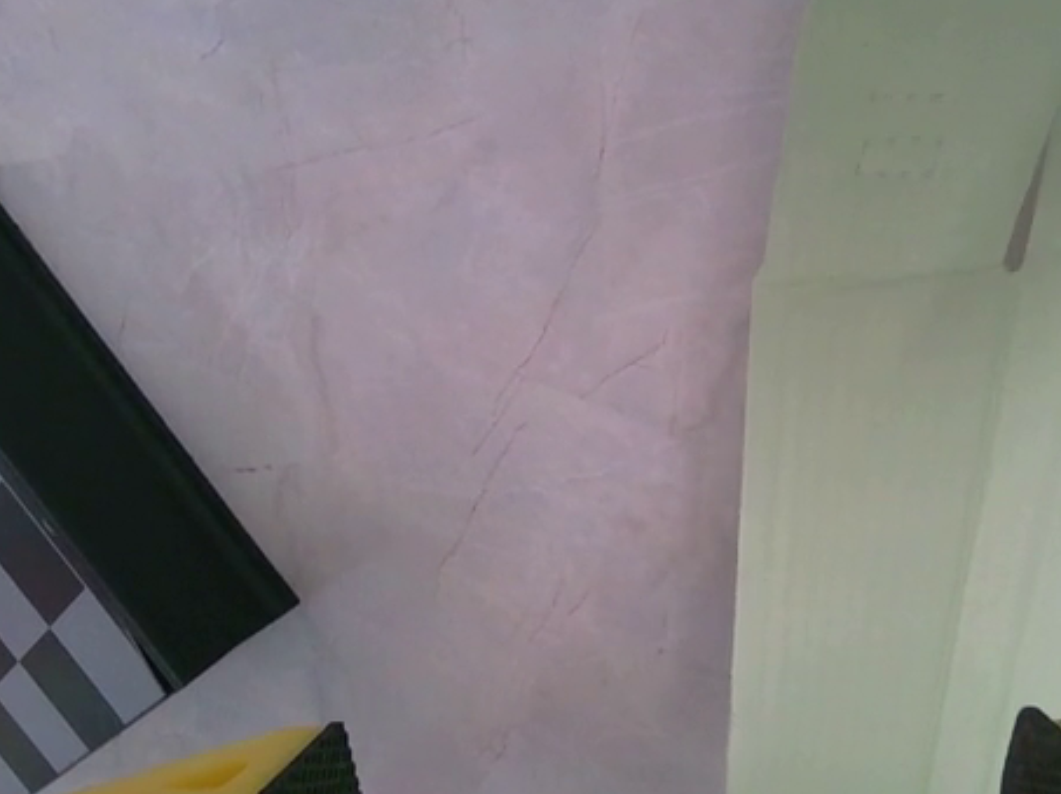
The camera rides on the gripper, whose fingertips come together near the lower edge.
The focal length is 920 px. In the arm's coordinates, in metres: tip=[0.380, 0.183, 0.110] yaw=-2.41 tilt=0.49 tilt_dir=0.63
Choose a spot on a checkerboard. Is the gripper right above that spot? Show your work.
Checkerboard: pixel (38, 678)
Spot straight below the gripper: (920, 426)
Offset right in the image ≈ -0.283 m
Offset up in the image ≈ -0.133 m
Image right, in the arm's axes = (cos(yaw), sin(yaw)) = (cos(-2.41), sin(-2.41)) = (-0.744, -0.668)
Image up, in the arm's axes = (-sin(yaw), cos(yaw)) = (0.668, -0.744)
Move = offset right × image right + offset up × image up = -0.283 × (-0.744, -0.668) + (-0.133) × (0.668, -0.744) = (0.122, 0.288) m
Goal = tip + move = (0.380, 0.183) + (0.122, 0.288) = (0.502, 0.471) m
Length of the move = √(0.122² + 0.288²) = 0.313 m
Lined up (within 0.02 m)? 0.313 ≥ 0.02, so no
